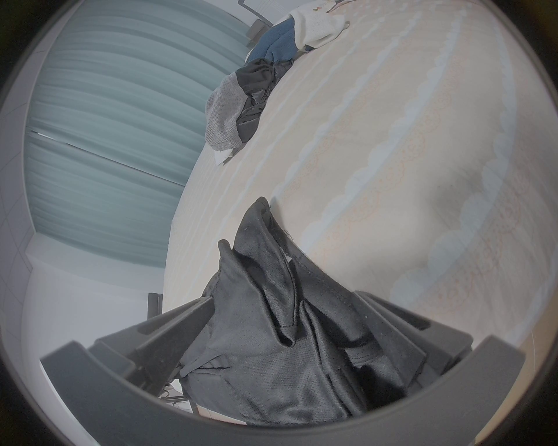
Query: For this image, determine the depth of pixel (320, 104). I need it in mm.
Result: 159 millimetres
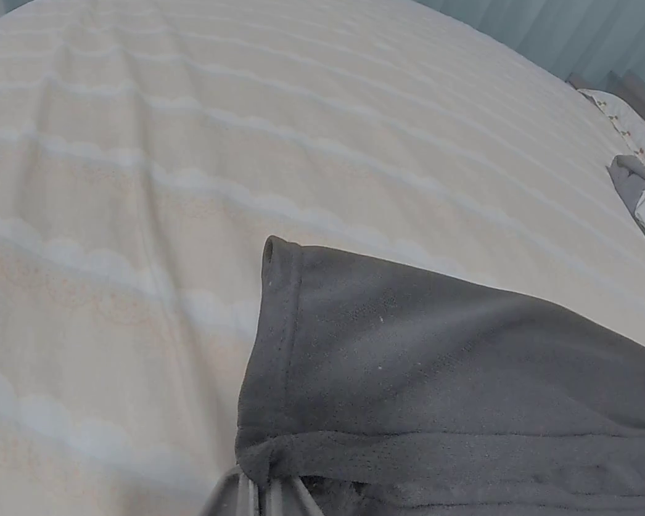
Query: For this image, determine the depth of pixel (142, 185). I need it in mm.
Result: 164 millimetres
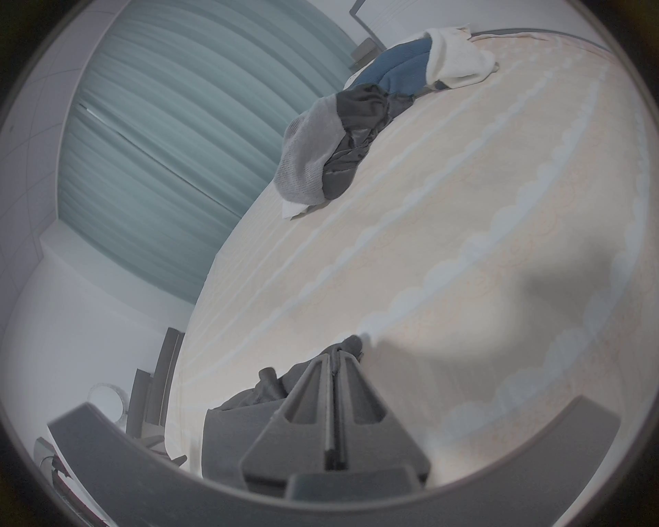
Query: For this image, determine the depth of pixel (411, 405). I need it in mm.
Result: 76 millimetres
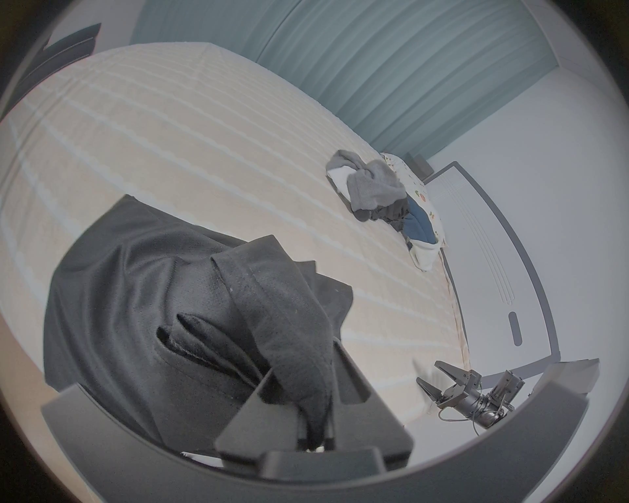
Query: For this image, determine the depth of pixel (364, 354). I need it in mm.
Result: 238 millimetres
